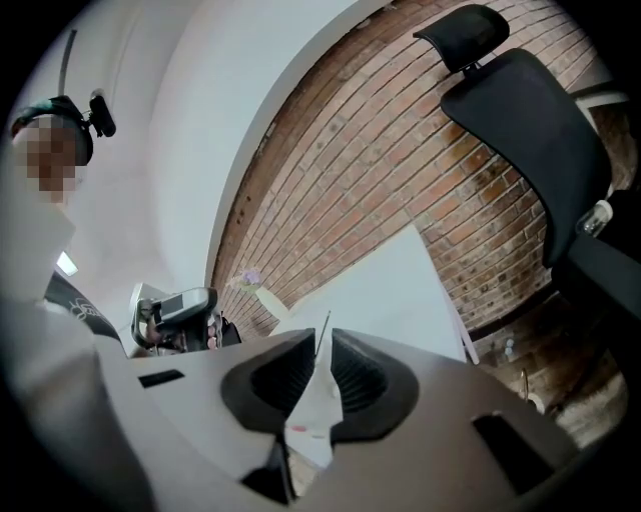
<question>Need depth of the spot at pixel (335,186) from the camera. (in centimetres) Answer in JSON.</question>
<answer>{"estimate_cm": 56.1}</answer>
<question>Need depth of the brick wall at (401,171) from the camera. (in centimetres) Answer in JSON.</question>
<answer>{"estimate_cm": 44.3}</answer>
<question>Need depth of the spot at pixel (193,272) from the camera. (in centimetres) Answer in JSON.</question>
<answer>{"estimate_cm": 130.9}</answer>
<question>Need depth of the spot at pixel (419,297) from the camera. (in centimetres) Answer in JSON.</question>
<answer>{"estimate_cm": 22.5}</answer>
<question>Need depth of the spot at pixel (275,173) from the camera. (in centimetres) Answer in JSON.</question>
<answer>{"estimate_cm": 63.8}</answer>
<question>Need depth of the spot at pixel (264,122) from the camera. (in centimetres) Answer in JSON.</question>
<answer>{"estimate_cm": 47.0}</answer>
